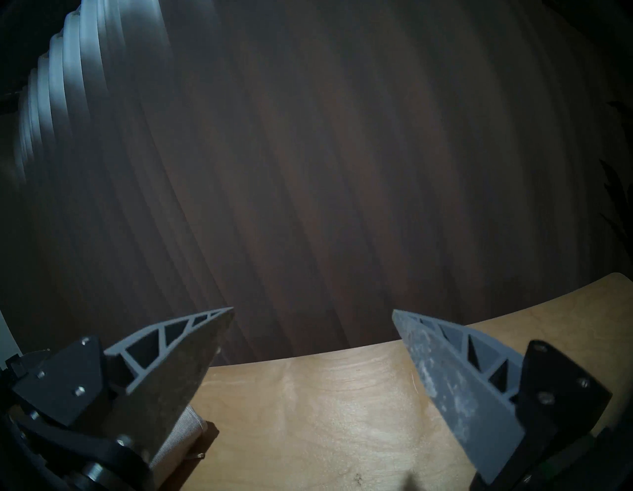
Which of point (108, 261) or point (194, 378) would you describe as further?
point (108, 261)

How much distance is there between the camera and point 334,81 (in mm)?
689

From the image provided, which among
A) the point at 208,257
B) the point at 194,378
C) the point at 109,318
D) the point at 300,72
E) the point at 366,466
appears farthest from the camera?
the point at 109,318

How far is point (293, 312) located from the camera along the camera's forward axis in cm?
99.6

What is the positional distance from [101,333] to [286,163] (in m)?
1.806

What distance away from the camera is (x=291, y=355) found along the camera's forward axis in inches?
42.57

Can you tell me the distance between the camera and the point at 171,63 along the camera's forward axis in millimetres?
793

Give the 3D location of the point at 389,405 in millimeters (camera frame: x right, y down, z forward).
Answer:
(86, 182, 251)

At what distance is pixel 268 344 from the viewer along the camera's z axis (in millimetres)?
1088

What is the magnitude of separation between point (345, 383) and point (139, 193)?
1157 mm

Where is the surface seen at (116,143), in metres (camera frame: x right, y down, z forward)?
(-0.900, -0.460, 0.956)

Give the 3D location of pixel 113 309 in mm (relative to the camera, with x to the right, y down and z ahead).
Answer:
(-1236, 402, 1318)

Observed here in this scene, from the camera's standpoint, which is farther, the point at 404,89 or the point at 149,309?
the point at 149,309

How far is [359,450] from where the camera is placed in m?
0.215

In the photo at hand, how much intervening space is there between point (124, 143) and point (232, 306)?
88.5cm

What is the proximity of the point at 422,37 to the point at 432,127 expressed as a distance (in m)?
0.267

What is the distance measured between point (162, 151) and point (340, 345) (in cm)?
109.7

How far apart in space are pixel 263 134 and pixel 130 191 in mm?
713

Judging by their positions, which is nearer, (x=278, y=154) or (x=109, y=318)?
(x=278, y=154)

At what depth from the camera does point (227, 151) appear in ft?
2.787

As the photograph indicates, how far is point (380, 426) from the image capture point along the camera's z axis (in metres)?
0.232

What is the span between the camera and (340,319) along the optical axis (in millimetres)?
954

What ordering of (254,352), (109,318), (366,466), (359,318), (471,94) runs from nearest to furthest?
(366,466) < (471,94) < (359,318) < (254,352) < (109,318)
